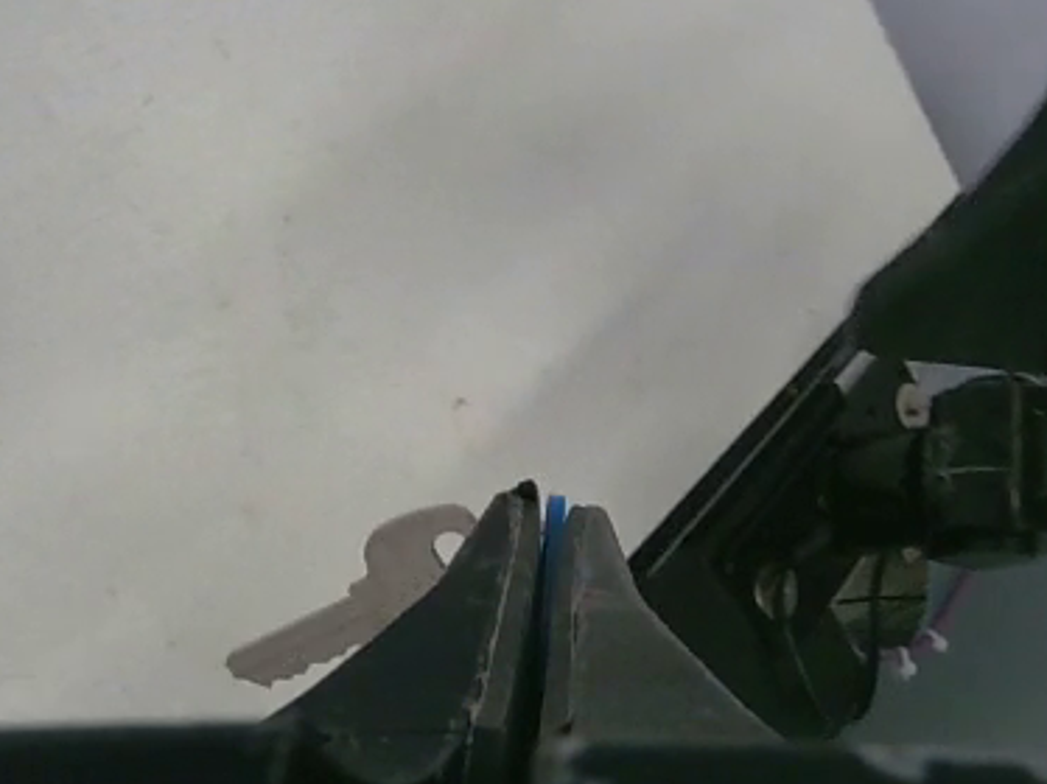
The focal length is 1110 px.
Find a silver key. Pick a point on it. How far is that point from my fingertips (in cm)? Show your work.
Where the fingertips would meet: pixel (553, 523), depth ≈ 14.9 cm
Silver key: pixel (407, 567), depth ≈ 43.2 cm
Forward = object depth - fingertip depth = 43.2 - 14.9 = 28.3 cm
Right of the fingertips ≈ -6.7 cm
Down from the fingertips ≈ 5.0 cm
Total distance = √(forward² + right² + down²) = √(28.3² + (-6.7)² + 5.0²) = 29.5 cm
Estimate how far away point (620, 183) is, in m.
0.536
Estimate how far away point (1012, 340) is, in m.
0.255
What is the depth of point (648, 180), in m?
0.548
